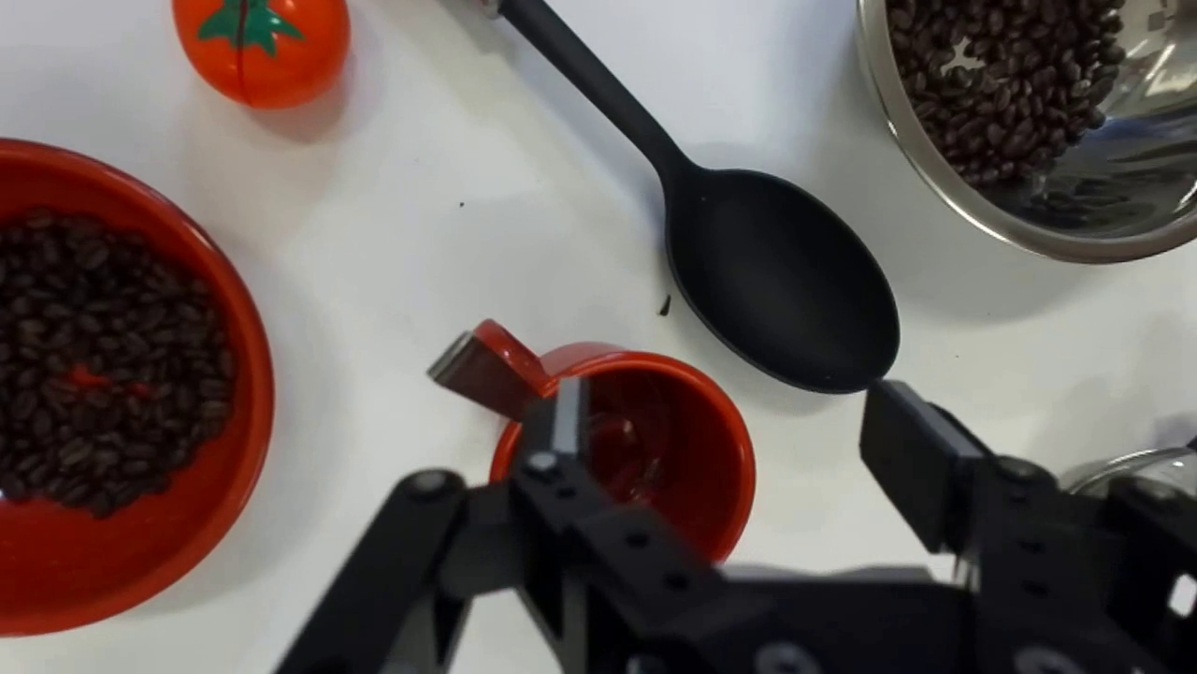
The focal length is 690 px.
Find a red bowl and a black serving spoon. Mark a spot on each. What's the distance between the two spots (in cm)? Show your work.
Red bowl: at (80, 561), depth ≈ 25.6 cm
Black serving spoon: at (781, 281), depth ≈ 28.0 cm
Difference in the image plane ≈ 28.7 cm
Depth difference = 28.0 - 25.6 = 2.4 cm
Total distance = √(difference in the image plane² + depth difference²) = √(28.7² + 2.4²) = 28.8 cm
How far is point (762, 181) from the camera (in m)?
0.285
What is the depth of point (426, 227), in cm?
28.7
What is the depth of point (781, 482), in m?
0.326
